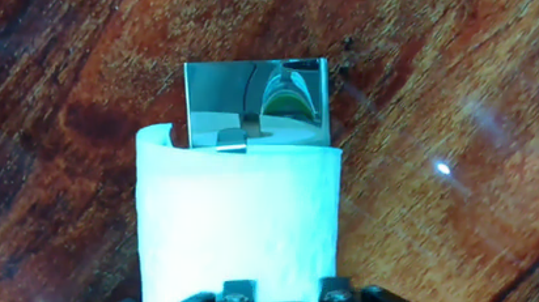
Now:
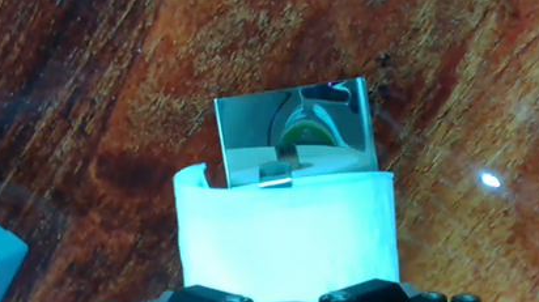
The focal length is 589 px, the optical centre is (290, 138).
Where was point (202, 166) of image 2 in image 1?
[167, 125]
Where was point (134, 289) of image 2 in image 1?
[92, 234]
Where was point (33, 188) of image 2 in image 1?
[3, 129]
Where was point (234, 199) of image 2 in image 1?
[193, 160]
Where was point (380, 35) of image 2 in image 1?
[346, 20]
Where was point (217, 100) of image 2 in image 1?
[187, 64]
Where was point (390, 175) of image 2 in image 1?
[339, 152]
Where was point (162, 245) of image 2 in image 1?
[123, 195]
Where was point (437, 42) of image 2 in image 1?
[398, 33]
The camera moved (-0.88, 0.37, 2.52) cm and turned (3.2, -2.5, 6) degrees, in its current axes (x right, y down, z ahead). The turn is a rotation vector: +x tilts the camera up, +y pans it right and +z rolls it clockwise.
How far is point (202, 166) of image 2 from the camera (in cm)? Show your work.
In image 1: (167, 125)
Lens distortion: small
Without the rotation = (167, 125) rotated by (-3.2, 2.5, -6) degrees = (194, 169)
Disparity in x = 194 - 202 = -8 px, too small to triangulate
Estimated depth: about 35.7 cm
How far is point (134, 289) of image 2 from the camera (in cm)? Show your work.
In image 1: (92, 234)
Lens distortion: small
Without the rotation = (92, 234) rotated by (-3.2, 2.5, -6) degrees = (131, 285)
Disparity in y = 285 - 289 = -4 px, too small to triangulate
Estimated depth: about 40.9 cm
